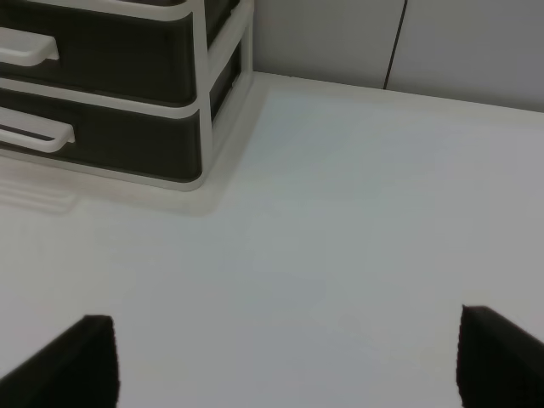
### Holding the bottom drawer at (120, 140) in place, does the gripper have to shift left to align with it horizontally? Yes or no?
Yes

### Is the white loop handle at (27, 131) within reach for the gripper fingertips if they can only go 1 m in a straight line? Yes or no?
Yes

### Assess: does a 0.8 m forward motion of the gripper leave the fingertips short of the bottom drawer at (120, 140)? Yes or no?
No

